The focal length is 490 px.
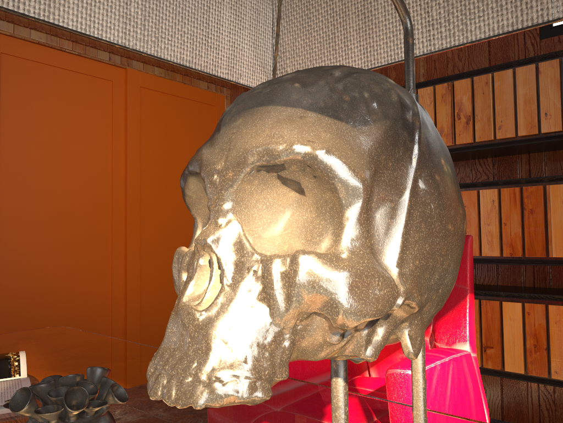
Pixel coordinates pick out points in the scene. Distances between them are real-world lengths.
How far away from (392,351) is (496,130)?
1181mm

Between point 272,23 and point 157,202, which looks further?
point 157,202

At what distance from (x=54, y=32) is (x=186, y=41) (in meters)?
2.87

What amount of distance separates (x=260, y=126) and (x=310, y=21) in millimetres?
269

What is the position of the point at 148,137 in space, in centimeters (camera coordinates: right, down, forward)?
(-90, -50, 329)

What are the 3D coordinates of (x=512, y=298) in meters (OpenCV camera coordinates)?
(1.05, 0.39, 2.22)

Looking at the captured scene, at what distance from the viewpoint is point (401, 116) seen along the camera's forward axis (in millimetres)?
213

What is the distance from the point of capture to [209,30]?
0.40 meters

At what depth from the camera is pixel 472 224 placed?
231 cm

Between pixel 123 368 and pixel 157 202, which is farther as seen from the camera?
pixel 157 202

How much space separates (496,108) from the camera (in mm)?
2258

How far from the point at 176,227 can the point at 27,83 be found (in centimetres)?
128

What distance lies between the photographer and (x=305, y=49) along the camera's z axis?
0.43 m

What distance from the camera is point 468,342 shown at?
1.36 meters

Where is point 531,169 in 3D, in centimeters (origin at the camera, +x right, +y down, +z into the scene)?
(126, -21, 244)

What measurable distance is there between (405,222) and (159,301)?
3.28 m

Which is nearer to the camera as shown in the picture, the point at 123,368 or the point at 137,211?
the point at 123,368

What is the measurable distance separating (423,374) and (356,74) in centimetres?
20

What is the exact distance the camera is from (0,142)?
2614 mm

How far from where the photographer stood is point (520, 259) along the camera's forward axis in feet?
7.21

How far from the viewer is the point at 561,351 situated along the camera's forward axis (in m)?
2.06

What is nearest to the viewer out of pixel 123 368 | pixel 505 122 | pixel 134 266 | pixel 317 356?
pixel 317 356

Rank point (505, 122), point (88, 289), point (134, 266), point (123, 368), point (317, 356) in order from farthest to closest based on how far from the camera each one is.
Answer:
point (134, 266), point (88, 289), point (505, 122), point (123, 368), point (317, 356)
